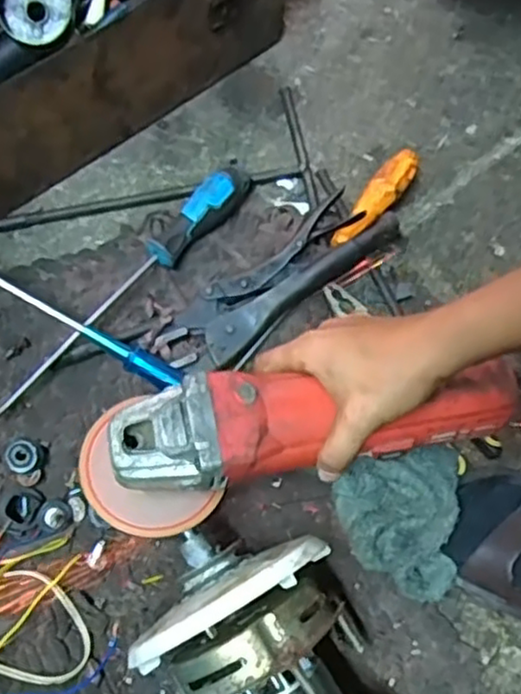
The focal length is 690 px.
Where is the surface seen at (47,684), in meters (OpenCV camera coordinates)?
(-0.154, 0.244, 0.468)

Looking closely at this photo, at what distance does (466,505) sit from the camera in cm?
52.6

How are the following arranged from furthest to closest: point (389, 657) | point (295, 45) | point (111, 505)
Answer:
1. point (295, 45)
2. point (389, 657)
3. point (111, 505)

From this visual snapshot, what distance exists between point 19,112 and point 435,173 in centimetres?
37.7

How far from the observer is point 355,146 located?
68.7cm

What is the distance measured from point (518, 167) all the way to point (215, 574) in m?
0.487

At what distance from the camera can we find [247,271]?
23.72 inches

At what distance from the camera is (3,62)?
596 mm

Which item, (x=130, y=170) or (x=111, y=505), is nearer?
(x=111, y=505)

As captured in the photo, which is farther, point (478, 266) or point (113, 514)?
point (478, 266)

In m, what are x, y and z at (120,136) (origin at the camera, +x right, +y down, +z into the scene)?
(-0.134, -0.197, 0.680)

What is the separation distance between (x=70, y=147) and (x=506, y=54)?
0.440 metres

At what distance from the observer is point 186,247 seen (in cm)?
62.2

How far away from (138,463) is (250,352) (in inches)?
8.06

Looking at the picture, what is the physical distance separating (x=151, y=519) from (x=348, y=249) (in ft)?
0.928

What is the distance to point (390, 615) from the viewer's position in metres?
0.520

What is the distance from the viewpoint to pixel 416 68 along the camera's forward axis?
72.7cm

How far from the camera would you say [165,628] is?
1.303 feet

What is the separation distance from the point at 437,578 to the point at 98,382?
1.044 ft

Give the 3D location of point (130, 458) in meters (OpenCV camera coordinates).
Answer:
(-0.080, 0.069, 0.416)

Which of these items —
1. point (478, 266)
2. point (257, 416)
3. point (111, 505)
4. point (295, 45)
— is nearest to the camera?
point (257, 416)

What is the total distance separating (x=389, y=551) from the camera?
1.652 feet

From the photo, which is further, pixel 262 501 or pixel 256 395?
pixel 262 501
